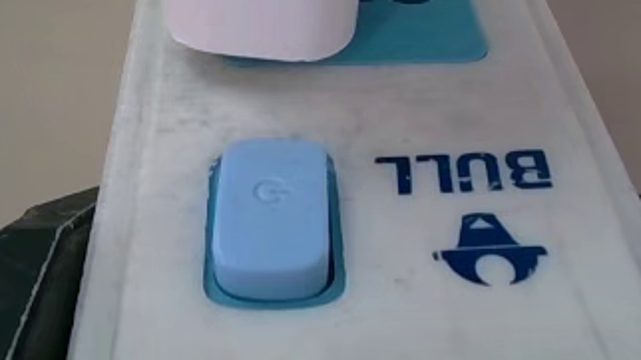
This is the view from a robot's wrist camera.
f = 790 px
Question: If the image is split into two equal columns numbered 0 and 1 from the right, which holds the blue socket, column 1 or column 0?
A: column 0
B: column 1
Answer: A

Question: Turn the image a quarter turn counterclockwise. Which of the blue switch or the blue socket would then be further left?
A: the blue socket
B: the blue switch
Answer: A

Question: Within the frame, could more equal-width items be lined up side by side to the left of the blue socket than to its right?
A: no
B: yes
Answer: B

